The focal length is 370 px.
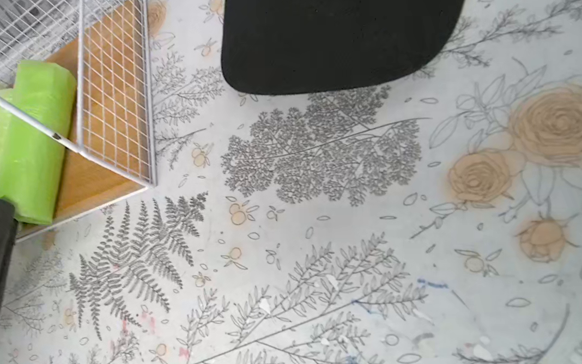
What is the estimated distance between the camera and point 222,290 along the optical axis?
0.820 feet

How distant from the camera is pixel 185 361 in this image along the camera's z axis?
0.242 m

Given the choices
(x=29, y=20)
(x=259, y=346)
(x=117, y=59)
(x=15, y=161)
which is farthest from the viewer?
(x=29, y=20)

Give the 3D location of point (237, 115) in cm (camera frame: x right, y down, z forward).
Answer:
(-4.4, -4.7, 29.0)

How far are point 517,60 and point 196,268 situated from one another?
22.6cm

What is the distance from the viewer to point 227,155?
282mm

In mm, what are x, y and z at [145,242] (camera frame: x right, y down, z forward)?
(-120, 47, 282)

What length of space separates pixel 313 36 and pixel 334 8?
0.066 feet

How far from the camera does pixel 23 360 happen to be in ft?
0.941

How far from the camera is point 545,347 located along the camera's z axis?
0.196 meters

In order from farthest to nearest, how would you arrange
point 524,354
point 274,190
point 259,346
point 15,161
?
1. point 15,161
2. point 274,190
3. point 259,346
4. point 524,354

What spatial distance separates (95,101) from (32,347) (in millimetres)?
228

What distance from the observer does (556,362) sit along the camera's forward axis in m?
0.193

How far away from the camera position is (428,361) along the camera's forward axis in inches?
8.10

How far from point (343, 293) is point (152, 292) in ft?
0.475

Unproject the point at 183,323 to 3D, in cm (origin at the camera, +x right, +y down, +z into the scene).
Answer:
(-7.9, 9.7, 25.1)

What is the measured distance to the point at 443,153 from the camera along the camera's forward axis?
0.237 meters

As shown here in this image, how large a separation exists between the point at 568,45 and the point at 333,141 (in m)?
0.123

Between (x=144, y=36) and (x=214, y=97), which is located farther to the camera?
(x=144, y=36)

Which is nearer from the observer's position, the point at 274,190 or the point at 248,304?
the point at 248,304

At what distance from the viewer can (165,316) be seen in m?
0.257

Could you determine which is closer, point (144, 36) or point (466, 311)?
point (466, 311)

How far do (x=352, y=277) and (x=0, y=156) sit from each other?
0.328 metres
